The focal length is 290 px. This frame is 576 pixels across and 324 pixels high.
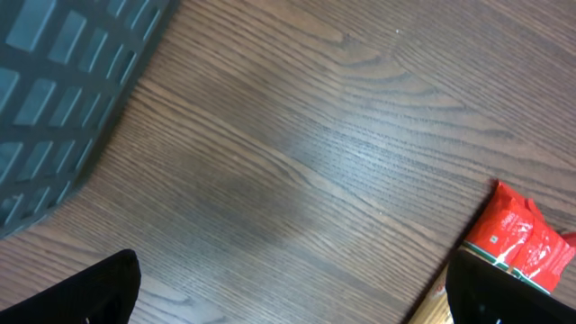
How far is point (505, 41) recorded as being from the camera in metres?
0.273

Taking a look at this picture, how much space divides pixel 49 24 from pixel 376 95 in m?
0.236

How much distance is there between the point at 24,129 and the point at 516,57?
38.0 cm

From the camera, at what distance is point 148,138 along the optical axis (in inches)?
10.49

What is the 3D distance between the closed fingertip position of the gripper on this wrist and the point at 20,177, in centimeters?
16.6

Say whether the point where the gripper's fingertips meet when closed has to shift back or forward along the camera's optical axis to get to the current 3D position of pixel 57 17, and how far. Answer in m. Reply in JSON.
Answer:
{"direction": "forward", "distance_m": 0.034}

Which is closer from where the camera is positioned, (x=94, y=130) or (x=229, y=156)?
(x=94, y=130)

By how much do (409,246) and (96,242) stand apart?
29.6cm

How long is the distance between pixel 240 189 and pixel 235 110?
0.073m

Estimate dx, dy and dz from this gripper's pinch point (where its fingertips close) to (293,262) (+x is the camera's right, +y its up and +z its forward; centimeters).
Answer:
(0.5, -6.1, 18.3)

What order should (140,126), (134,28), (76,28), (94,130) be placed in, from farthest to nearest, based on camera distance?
(140,126) > (94,130) > (134,28) > (76,28)

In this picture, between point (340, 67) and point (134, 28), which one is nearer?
point (134, 28)

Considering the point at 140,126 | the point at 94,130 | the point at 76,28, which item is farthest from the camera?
the point at 140,126

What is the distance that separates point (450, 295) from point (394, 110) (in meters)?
0.210

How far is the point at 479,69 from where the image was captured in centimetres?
27.3

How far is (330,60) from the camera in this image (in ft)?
0.880

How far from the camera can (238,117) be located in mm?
268

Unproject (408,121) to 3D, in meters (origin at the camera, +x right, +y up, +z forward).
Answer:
(0.112, 0.039, 0.274)

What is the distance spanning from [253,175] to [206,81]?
0.096m

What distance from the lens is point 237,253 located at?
0.275 meters

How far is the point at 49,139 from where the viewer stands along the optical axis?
0.552ft

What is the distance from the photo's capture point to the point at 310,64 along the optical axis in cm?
26.8

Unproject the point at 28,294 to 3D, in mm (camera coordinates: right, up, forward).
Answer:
(-244, -123, 271)

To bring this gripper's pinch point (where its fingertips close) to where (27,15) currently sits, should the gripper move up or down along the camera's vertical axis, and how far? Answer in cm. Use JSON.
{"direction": "up", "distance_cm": 9.2}

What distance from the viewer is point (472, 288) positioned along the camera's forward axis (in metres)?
0.079

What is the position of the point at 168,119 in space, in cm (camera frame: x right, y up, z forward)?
(-11.0, 4.0, 26.6)
